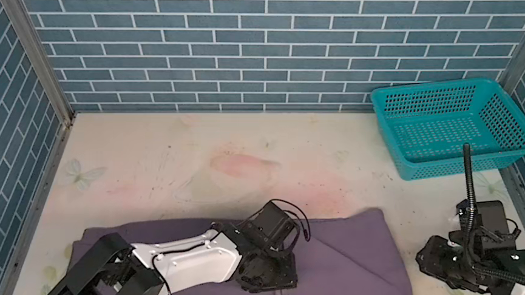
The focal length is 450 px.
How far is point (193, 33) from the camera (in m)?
1.069
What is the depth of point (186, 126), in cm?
121.3
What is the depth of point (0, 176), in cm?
96.0
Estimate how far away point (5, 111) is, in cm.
98.8
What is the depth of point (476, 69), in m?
1.162
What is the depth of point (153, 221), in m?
1.024
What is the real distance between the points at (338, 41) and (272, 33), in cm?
16.6
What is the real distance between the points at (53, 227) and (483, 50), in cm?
111.4
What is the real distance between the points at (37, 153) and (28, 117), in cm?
9.5
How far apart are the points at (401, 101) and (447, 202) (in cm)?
28.9
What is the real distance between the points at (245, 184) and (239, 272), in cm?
43.5
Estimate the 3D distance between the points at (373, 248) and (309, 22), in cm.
53.4
